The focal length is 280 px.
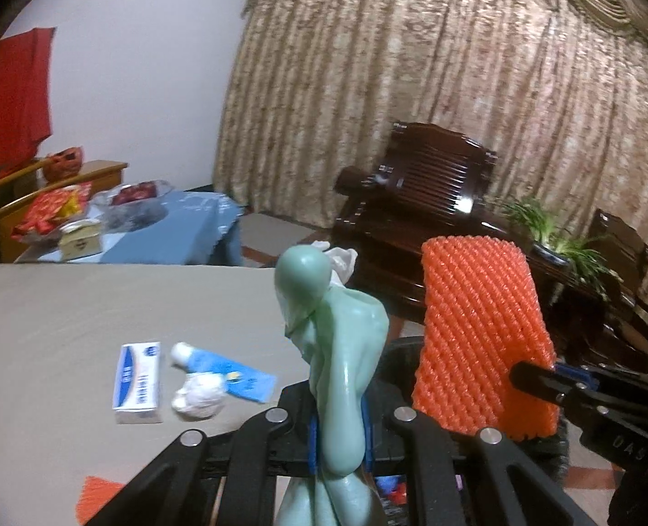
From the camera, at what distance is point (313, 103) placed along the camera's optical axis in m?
1.943

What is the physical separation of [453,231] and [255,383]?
1608 mm

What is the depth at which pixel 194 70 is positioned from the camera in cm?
167.8

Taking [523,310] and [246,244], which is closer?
[523,310]

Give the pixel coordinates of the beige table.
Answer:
[65,325]

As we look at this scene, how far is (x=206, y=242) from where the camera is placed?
0.782 meters

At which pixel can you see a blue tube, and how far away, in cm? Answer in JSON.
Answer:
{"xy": [229, 367], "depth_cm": 32.6}

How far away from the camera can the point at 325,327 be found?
0.088 m

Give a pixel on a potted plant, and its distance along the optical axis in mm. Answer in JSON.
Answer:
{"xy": [563, 243], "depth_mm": 1155}

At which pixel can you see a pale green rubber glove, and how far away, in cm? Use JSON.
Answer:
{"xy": [339, 357], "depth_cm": 7.9}

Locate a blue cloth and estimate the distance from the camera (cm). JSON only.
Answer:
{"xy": [180, 225], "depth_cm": 71.4}

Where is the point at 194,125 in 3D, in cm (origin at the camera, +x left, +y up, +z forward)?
(109.3, 117.8, 197.1)

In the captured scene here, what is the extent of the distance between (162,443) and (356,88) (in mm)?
2220

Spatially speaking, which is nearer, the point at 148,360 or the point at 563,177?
the point at 148,360

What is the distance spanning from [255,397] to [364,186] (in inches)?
43.64

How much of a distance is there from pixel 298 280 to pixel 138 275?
1.751ft

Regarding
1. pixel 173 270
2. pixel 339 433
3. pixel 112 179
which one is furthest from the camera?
pixel 112 179

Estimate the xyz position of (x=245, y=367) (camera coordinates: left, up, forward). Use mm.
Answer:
(103, -133, 334)

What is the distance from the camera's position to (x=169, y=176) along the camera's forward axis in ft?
6.405

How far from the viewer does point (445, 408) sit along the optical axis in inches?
5.21

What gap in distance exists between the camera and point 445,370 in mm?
144

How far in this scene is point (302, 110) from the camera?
198.6cm

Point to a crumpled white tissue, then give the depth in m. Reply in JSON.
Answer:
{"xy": [200, 389], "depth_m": 0.247}
